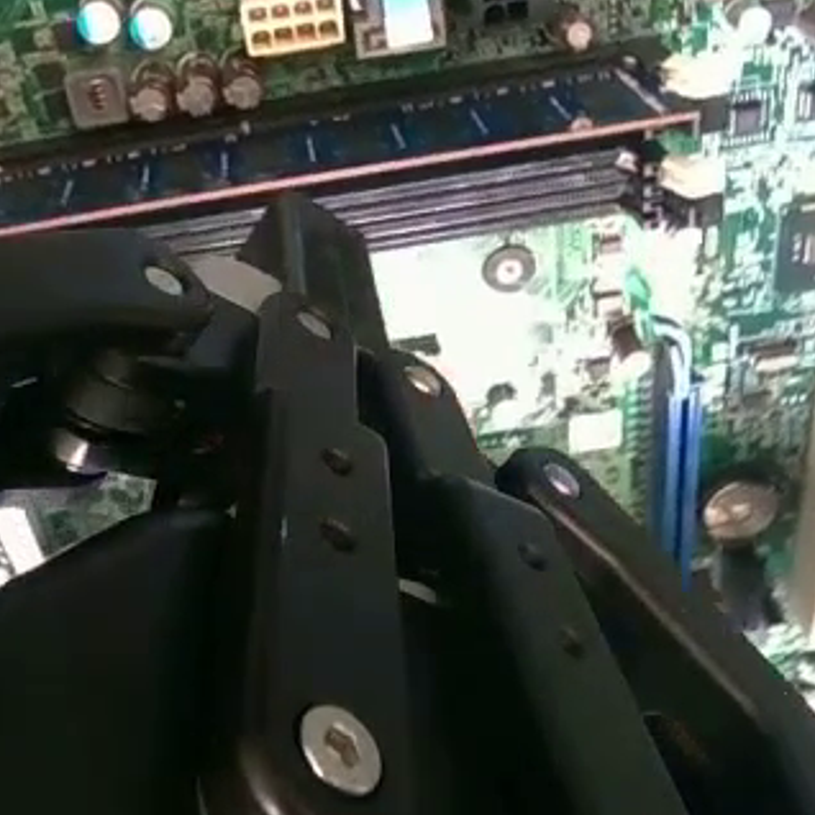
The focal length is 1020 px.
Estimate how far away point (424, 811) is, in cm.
6.8
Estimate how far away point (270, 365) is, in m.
0.10
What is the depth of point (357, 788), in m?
0.06
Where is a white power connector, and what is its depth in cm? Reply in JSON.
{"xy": [288, 16], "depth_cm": 18.5}
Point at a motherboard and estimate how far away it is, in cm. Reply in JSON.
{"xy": [785, 285], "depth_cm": 23.0}
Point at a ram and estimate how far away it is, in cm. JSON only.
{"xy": [326, 147], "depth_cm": 18.3}
